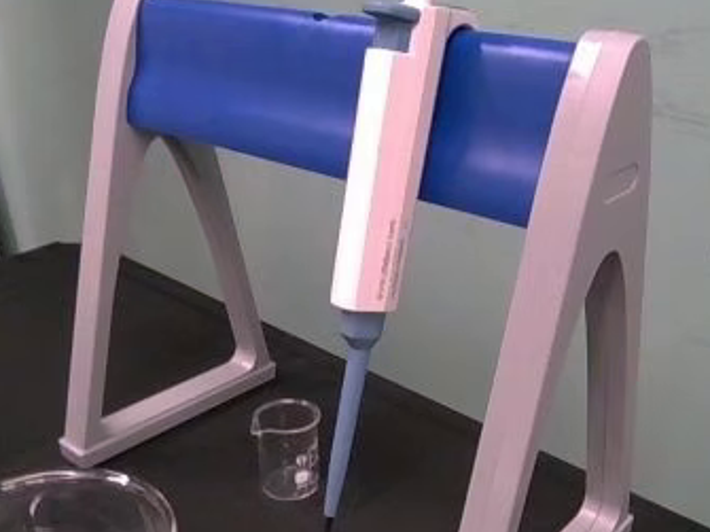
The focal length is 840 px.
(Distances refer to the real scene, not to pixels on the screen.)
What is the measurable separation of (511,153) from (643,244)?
0.239 ft

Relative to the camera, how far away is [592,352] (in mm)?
385

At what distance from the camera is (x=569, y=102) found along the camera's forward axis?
0.301 metres

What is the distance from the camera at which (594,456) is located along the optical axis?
1.389 feet

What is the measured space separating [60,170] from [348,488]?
113.7 centimetres

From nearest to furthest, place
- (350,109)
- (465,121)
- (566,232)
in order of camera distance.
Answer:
(566,232) < (465,121) < (350,109)

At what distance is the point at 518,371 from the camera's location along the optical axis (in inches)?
12.44

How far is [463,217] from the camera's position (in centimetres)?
87.2

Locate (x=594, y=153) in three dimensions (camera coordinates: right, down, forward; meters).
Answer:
(0.083, -0.039, 0.295)

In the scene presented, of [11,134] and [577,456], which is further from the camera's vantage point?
[11,134]

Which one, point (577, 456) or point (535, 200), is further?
point (577, 456)

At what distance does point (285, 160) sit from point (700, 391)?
1.672ft

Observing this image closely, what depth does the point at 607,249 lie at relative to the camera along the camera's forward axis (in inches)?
12.65

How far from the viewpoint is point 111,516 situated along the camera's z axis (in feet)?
1.026

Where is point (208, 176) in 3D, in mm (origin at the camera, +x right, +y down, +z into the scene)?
(-90, -54, 528)

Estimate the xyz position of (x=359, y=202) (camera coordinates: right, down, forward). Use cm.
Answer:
(0.2, -2.4, 33.0)

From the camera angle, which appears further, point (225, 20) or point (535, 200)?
point (225, 20)

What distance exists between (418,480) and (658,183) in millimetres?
367

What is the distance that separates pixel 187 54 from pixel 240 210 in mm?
707

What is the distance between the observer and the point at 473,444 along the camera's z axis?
0.537 metres

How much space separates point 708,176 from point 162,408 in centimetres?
46.9

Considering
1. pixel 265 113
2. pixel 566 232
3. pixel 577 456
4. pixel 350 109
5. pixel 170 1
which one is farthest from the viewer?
pixel 577 456

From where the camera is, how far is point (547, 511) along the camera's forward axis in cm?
47.4
